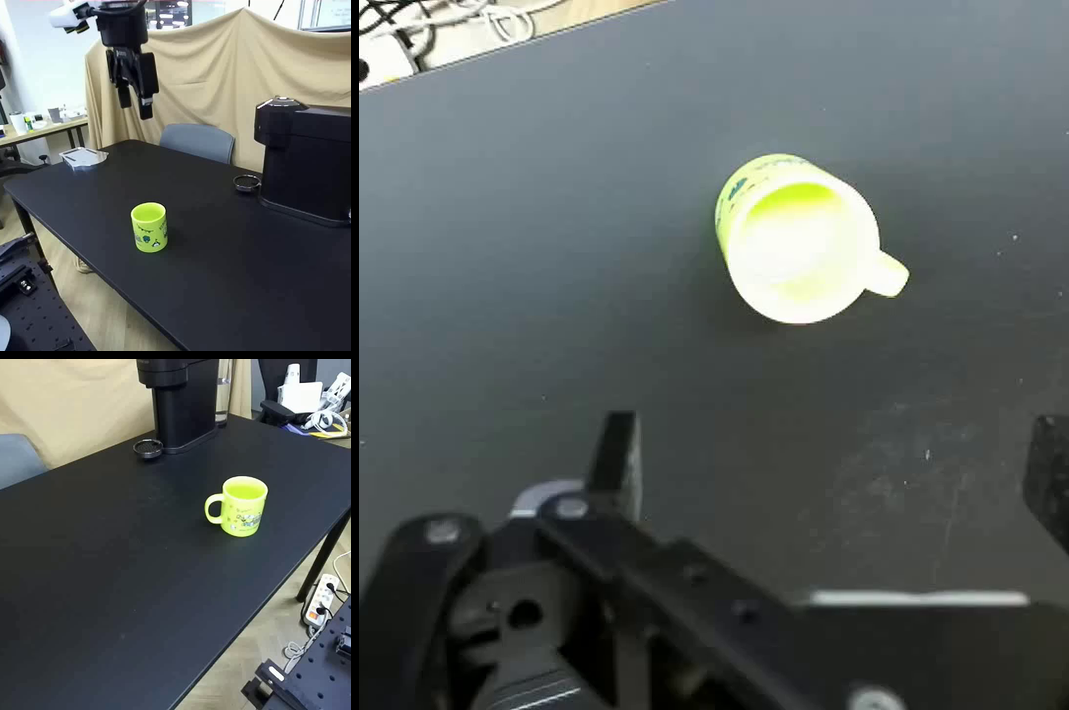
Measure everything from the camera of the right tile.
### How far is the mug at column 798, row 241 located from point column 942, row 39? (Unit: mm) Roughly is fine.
157

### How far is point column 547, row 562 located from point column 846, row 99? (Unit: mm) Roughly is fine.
427

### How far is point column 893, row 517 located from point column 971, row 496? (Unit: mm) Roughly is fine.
66

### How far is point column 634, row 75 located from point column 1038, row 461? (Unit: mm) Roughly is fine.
375

